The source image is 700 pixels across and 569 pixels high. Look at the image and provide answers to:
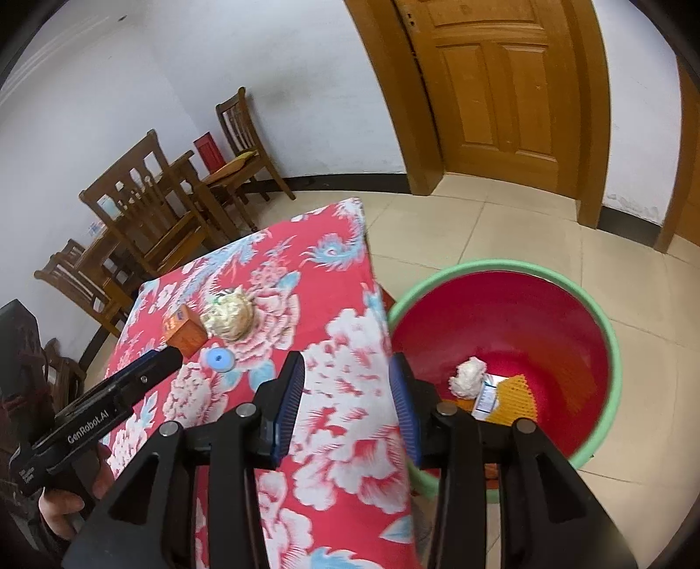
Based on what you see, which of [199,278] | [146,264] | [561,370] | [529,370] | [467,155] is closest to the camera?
[561,370]

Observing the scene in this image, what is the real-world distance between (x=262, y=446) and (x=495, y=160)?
1.504 m

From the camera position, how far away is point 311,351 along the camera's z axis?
25.2cm

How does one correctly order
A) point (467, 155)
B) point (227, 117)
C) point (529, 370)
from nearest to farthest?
point (529, 370) → point (467, 155) → point (227, 117)

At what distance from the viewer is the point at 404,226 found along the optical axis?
1228 mm

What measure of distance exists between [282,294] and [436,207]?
1124mm

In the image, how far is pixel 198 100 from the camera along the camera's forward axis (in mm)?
1634

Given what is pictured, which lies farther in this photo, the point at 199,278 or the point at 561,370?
the point at 199,278

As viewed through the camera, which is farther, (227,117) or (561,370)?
(227,117)

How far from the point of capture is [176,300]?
0.423 metres

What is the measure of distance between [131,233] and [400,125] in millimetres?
1317

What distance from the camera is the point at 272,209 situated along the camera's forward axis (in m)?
1.904

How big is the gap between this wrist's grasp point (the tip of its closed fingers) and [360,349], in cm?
10.6

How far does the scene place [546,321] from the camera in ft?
0.853

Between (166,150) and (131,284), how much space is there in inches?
61.72

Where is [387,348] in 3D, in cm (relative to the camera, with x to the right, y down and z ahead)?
(3.5, 5.1, 23.1)

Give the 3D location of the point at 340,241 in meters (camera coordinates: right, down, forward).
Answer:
(-0.010, -0.064, 0.352)

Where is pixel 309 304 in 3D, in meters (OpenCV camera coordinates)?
(-0.043, 0.016, 0.295)

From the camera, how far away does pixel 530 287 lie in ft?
0.837

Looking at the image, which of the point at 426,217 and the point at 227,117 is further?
the point at 227,117

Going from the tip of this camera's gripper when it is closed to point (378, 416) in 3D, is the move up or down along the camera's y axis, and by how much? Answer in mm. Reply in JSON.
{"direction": "down", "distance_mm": 60}

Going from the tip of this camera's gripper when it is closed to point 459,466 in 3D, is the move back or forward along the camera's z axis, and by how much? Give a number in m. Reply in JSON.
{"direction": "back", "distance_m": 0.076}

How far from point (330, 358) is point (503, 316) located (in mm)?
230

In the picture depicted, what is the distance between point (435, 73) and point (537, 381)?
1.367m

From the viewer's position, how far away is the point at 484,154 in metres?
1.146

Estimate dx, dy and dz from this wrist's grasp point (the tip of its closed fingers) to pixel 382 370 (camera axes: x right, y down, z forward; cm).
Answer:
(2.7, 3.0, 8.4)

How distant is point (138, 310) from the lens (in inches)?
18.84
